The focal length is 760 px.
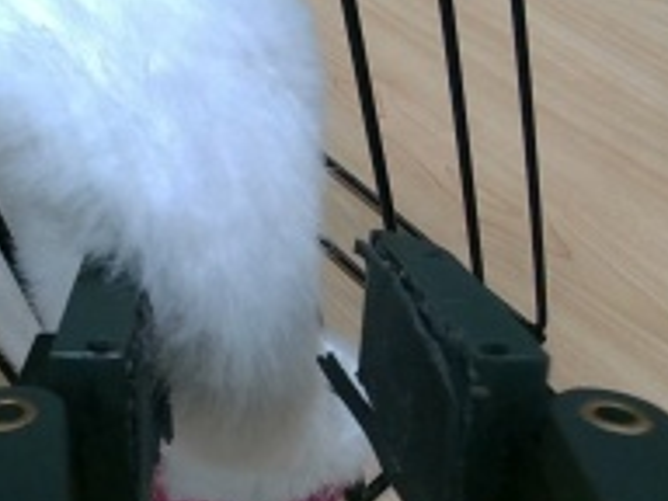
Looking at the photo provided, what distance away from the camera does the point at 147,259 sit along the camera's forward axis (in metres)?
0.09

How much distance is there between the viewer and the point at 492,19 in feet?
1.31

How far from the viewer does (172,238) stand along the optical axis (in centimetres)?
9.5

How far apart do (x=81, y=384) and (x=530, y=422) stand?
4.4 cm

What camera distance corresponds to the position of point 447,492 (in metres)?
0.08

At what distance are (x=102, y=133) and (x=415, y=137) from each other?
0.25 meters

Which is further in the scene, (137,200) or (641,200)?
(641,200)

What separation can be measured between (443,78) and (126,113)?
0.28 meters

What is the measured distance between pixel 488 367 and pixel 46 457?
0.138 ft

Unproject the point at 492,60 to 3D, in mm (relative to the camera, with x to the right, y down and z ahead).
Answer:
(73, -91, 381)

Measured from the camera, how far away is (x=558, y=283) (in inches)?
12.21

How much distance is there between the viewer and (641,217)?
33.6 cm

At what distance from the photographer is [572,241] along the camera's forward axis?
0.32 m

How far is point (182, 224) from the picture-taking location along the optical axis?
9.7 cm

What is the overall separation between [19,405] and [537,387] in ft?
0.16

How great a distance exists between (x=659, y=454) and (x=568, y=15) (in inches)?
14.91

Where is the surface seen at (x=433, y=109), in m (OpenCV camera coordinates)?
(0.043, -0.064, 0.356)

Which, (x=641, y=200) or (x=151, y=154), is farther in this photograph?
(x=641, y=200)

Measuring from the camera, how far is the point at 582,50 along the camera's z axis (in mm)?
396

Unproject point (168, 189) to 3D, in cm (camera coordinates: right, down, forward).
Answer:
(-2.3, -0.8, 10.1)
